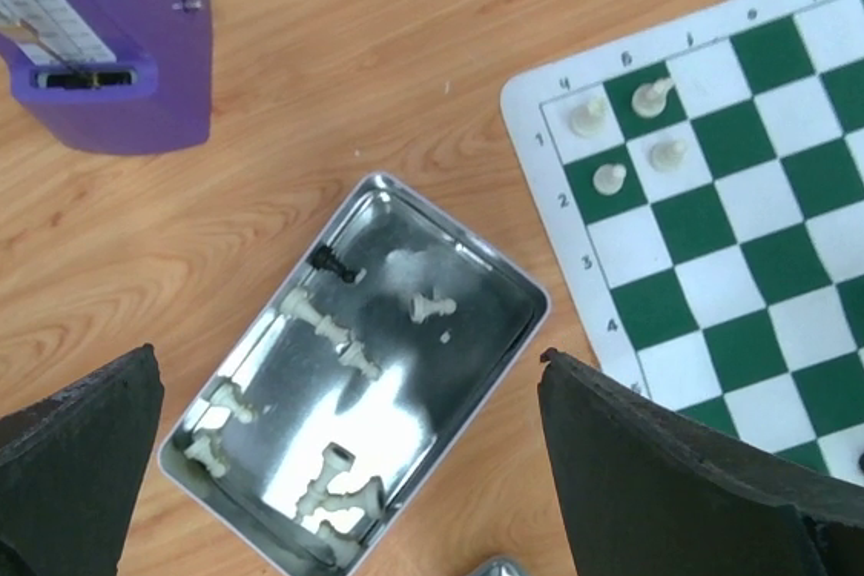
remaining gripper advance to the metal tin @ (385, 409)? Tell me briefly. Close to 101 mm.
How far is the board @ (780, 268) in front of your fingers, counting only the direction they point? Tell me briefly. Approximately 153 mm.
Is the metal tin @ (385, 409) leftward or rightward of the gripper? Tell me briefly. Going by the photo, right.
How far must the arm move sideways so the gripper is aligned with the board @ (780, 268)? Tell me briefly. Approximately 231 mm right.
